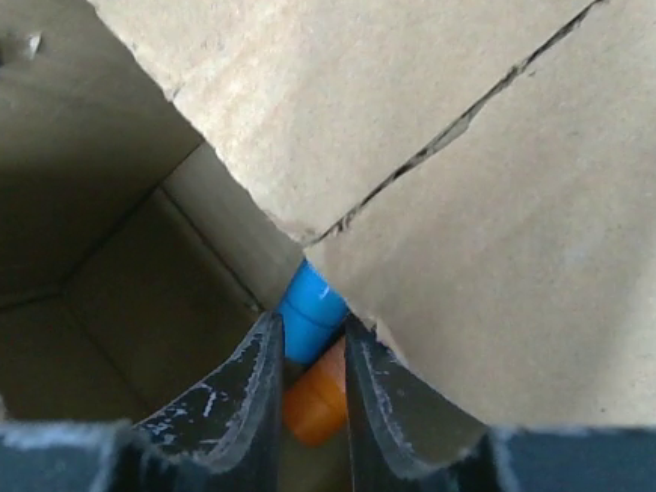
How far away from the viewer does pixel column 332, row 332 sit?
26.9cm
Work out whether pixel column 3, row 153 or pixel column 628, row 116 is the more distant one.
pixel column 3, row 153
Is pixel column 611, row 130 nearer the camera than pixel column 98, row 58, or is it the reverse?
pixel column 611, row 130
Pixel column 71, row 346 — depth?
30.2cm
